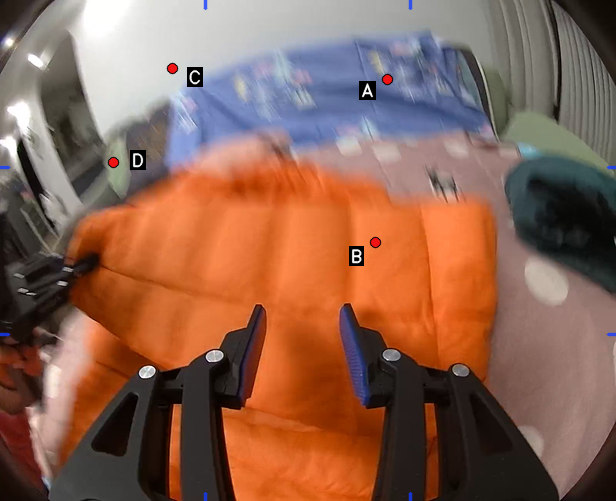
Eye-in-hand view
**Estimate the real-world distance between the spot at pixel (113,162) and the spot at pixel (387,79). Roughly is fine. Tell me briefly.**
Straight line: 164 cm.

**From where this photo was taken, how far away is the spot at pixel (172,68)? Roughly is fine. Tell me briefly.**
87 cm, roughly.

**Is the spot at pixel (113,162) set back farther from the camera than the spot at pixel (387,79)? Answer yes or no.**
yes

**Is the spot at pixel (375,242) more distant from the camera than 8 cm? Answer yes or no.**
yes

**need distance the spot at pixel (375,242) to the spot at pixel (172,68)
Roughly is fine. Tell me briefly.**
About 148 cm, straight-line.

